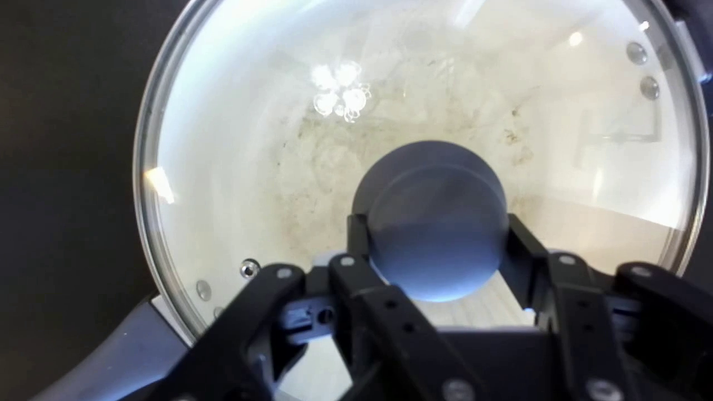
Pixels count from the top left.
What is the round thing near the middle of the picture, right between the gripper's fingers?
A lid knob
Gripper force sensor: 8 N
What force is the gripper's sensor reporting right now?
The gripper's force sensor is reporting 8 N.
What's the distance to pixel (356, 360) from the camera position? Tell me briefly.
That's 106 millimetres.
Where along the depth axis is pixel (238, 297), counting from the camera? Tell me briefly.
About 106 millimetres from the camera.
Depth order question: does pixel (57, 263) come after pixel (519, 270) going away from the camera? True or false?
true
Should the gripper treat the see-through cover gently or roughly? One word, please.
Gently
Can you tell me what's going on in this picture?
A black robotic gripper is reaching around the grey knob of a clear glass lid on a light-coloured pan, which sits on a dark surface.
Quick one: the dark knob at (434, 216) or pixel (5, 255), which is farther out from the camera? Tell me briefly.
pixel (5, 255)
